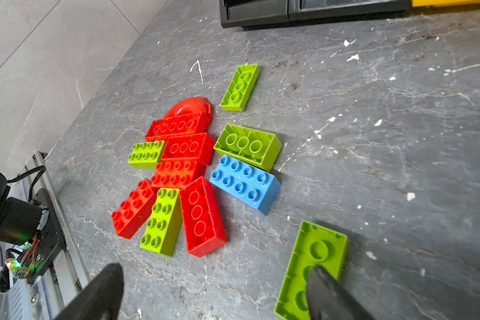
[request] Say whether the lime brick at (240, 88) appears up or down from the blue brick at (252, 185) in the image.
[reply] Up.
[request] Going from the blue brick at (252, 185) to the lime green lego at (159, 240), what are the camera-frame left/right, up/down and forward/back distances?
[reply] Left 90 millimetres, then down 57 millimetres, then forward 25 millimetres.
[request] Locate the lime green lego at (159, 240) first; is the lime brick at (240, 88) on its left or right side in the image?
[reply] Right.
